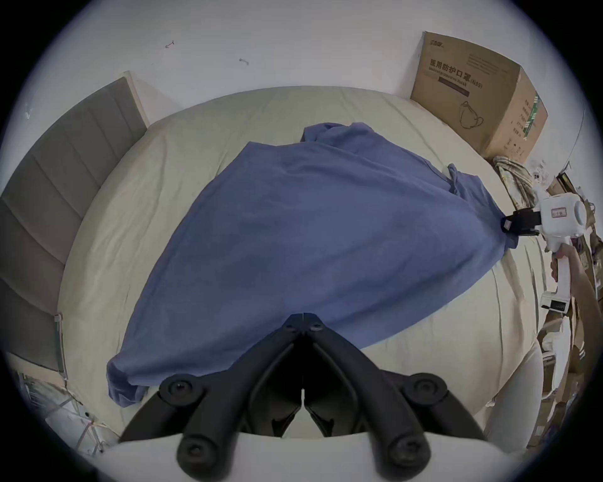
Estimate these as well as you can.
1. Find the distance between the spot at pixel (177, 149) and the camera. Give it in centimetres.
35.2 centimeters
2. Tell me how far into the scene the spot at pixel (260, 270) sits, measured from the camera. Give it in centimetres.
19.2 centimeters
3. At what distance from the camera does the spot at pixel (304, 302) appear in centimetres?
17.3 centimeters
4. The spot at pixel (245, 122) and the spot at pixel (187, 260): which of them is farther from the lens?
the spot at pixel (245, 122)
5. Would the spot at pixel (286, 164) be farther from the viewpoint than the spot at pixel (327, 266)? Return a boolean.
true
